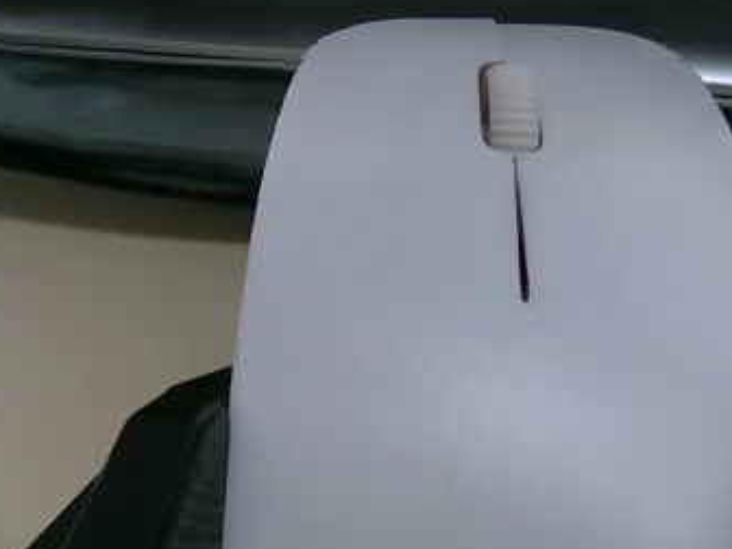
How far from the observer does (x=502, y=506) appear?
7.3 cm

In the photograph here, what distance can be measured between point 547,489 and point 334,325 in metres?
0.025

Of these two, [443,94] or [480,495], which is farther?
[443,94]

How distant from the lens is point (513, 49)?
0.359ft

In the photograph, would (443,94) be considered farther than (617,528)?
Yes

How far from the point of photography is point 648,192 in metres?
0.092

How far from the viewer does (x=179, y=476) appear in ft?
0.234

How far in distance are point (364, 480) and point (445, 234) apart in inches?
1.07

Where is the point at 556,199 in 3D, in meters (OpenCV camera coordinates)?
(0.020, -0.008, 0.091)

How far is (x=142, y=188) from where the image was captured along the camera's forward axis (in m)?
0.197

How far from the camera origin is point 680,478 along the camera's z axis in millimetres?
74

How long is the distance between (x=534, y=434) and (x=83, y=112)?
159 millimetres

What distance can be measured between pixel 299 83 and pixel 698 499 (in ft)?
0.218

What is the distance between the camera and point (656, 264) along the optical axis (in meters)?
0.086

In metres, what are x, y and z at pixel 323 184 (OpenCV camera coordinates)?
(-0.005, -0.010, 0.094)

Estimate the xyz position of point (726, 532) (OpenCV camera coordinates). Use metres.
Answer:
(0.032, 0.023, 0.072)

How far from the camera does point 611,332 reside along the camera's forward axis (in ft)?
0.268

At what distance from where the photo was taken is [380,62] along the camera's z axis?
0.109m

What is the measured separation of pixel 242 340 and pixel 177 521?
0.020 m

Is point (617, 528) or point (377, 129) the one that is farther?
point (377, 129)
